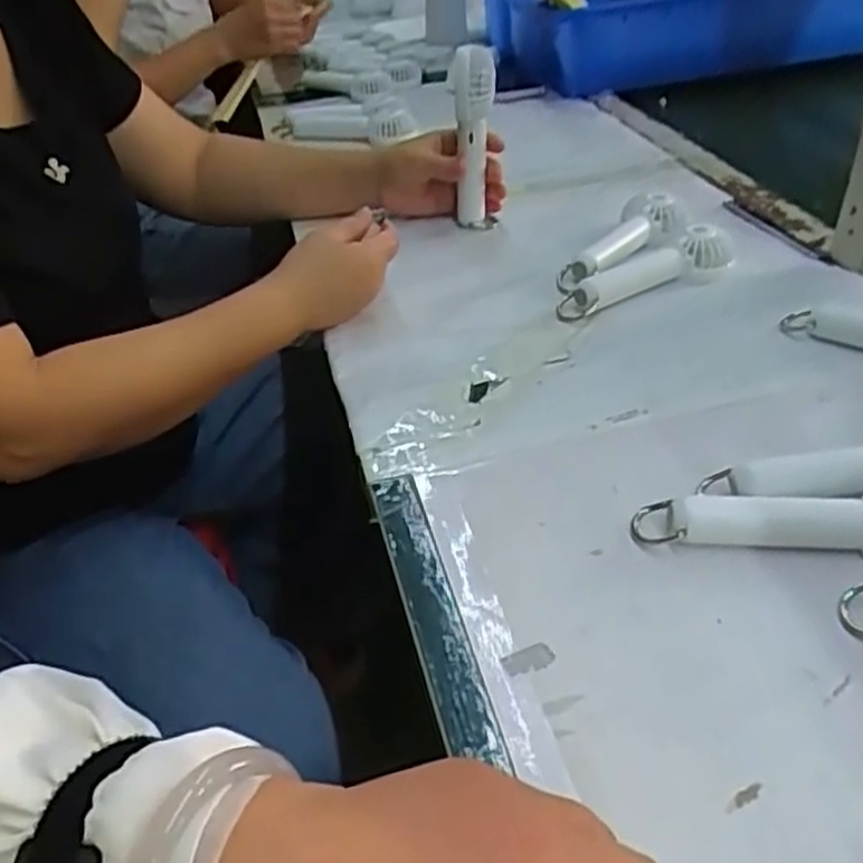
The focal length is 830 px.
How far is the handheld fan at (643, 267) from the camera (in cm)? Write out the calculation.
Edges: (556, 306), (729, 242)
Physical span ≈ 14.3 cm
Apparent span = √((729 - 556)² + (306 - 242)²) = 184 px
Depth = focal length · physical span / apparent span = 830 · 14.3 / 184 = 64.5 cm
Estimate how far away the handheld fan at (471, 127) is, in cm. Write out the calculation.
Edges: (471, 44), (471, 227)
Physical span ≈ 15.9 cm
Apparent span = 227 - 44 = 183 px
Depth = focal length · physical span / apparent span = 830 · 15.9 / 183 = 72.1 cm
